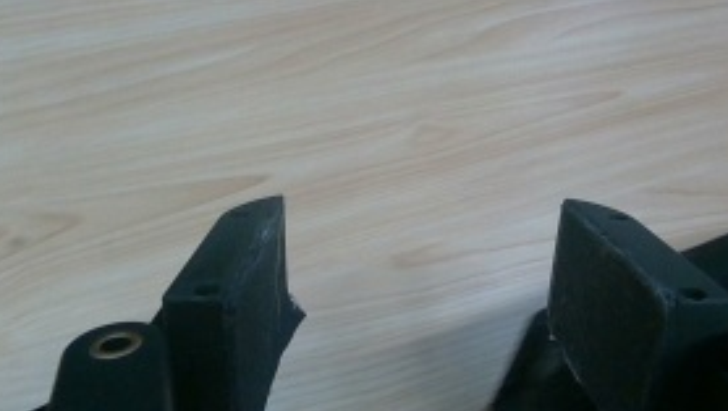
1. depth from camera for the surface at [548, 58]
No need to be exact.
29cm, roughly.
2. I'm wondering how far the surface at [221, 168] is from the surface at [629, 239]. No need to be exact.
Estimated: 18cm.
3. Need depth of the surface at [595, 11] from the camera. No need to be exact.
Its depth is about 32cm.
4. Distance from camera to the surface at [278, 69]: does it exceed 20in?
No.
